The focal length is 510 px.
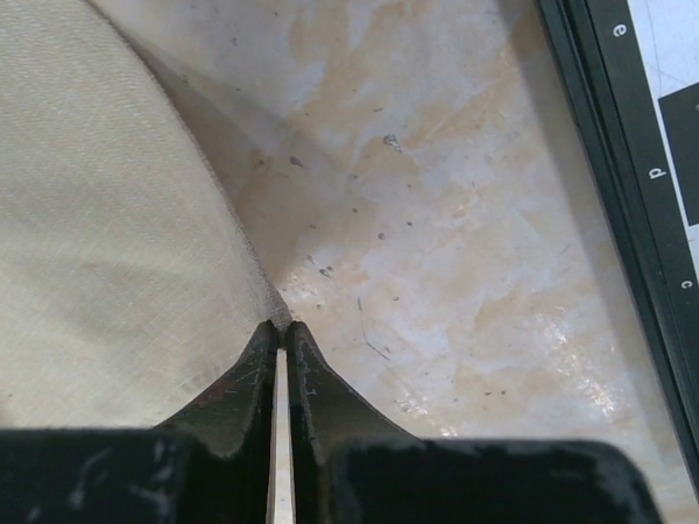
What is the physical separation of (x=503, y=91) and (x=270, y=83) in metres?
0.064

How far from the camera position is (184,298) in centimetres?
18.7

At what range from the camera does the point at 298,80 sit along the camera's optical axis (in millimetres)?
143

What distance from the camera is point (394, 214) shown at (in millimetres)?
163

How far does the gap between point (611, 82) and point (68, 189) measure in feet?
0.543

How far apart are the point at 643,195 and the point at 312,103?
3.51 inches

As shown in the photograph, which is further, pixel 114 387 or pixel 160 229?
pixel 114 387

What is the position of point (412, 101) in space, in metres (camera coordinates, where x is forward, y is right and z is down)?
(0.143, 0.017, -0.045)

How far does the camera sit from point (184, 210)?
16.7cm

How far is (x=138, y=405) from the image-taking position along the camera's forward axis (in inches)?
8.77

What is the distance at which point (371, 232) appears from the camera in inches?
6.58

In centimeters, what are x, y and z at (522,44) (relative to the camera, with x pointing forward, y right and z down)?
(13.3, 4.4, -5.6)

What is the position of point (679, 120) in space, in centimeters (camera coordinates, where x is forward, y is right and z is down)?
(12.0, 7.4, -3.2)

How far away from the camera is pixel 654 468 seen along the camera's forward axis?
8.36 inches

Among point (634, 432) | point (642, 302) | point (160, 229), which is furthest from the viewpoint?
point (634, 432)

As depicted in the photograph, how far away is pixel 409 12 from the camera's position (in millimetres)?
131

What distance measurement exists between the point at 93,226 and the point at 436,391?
0.145 meters

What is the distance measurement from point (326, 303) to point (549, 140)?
9.0 centimetres

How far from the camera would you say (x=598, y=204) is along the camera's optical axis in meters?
0.154

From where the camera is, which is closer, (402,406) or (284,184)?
(284,184)

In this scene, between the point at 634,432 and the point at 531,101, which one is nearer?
the point at 531,101

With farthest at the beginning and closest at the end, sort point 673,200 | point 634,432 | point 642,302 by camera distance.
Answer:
point 634,432 → point 642,302 → point 673,200

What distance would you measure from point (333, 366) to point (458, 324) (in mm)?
52
